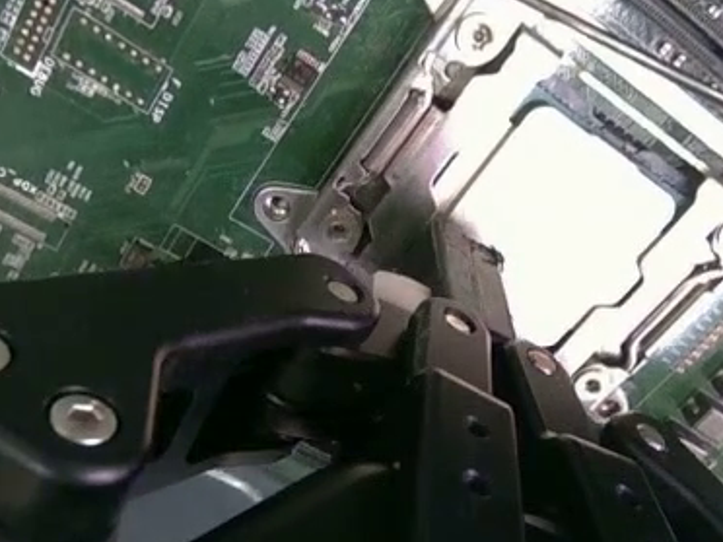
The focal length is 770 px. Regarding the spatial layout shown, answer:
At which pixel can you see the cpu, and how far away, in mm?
(572,204), 155 mm

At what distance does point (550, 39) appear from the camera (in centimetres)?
14.4

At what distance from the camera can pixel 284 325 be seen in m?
0.100

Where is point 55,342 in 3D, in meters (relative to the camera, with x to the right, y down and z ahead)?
(-0.031, 0.007, 0.079)

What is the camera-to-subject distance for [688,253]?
0.532 feet

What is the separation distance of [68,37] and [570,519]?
0.406ft

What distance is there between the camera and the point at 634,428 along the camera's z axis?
0.380 feet

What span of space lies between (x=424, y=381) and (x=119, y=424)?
0.129 feet

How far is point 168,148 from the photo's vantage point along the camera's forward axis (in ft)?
0.520

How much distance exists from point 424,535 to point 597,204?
0.101 m

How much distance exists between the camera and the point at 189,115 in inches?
6.12

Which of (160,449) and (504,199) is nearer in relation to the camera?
(160,449)

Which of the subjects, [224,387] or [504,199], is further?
[504,199]

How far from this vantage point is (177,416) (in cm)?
9.4

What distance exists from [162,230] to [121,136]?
21mm

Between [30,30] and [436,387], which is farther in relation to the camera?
[30,30]

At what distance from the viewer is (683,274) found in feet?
0.545

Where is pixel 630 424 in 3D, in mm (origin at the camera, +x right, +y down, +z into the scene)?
(42, 24, 117)
